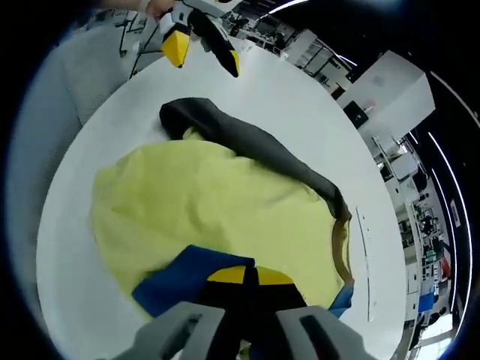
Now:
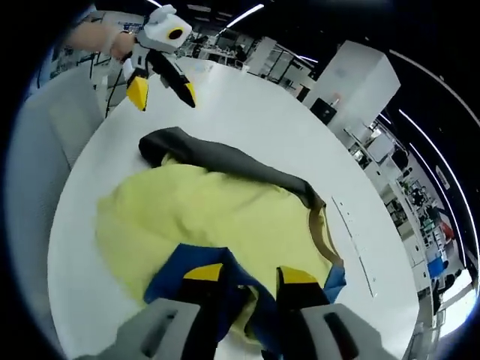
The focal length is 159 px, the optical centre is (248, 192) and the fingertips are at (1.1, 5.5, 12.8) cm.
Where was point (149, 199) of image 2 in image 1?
[161, 178]
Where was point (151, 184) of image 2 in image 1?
[165, 160]
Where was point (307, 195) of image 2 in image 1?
[336, 202]
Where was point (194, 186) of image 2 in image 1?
[217, 169]
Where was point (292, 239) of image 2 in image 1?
[313, 251]
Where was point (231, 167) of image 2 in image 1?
[262, 155]
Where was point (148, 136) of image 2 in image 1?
[173, 103]
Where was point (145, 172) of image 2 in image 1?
[162, 143]
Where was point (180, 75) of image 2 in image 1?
[225, 40]
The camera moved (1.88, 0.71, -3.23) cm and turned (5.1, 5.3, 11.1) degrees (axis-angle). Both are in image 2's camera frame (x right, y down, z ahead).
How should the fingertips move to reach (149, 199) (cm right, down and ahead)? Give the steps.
In image 1: (161, 178)
Lens distortion: significant, but it mostly cancels in the depth
With the camera's turn undone = (161, 178) rotated by (-5.1, -5.3, -11.1) degrees = (141, 211)
Shift in y = 211 - 199 = 12 px
Pixels from centre = 211 - 192 = 19 px
Depth = (focal length * move down - pixels from centre * move ahead) / shift = (159 * 0.71 - 19 * (-3.23)) / 12 = (112.89 - (-61.37)) / 12 = 174.26 / 12 = 14.5 cm
Right of the camera ~ -10.5 cm
Down from the camera ~ 0.8 cm
Offset = (right, down, depth) - fingertips = (-10.5, 0.8, 14.5) - (1.1, 5.5, 12.8) = (-11.6, -4.7, 1.7) cm
Between the fingers? no
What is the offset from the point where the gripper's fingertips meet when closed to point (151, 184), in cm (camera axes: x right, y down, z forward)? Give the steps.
In image 1: (165, 160)
Lens distortion: too large to triangulate
Depth by eye ~ 16.4 cm
Right of the camera ~ -11.6 cm
Down from the camera ~ -0.9 cm
Offset = (right, down, depth) - fingertips = (-11.6, -0.9, 16.4) - (1.1, 5.5, 12.8) = (-12.7, -6.4, 3.6) cm
Between the fingers? no
